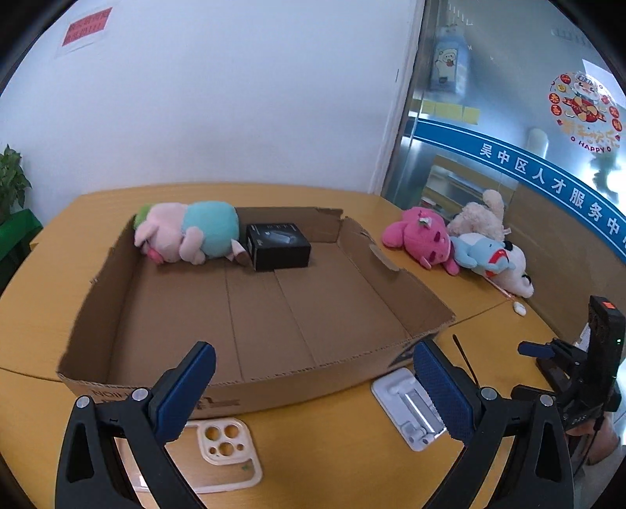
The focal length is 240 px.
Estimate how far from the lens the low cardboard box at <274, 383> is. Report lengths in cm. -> 17 cm
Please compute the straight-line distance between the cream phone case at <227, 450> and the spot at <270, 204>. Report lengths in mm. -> 660 mm
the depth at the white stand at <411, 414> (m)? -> 0.22 m
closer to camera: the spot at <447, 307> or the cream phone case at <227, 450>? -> the cream phone case at <227, 450>
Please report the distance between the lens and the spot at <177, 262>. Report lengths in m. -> 0.37 m
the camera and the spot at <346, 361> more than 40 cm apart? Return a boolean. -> false
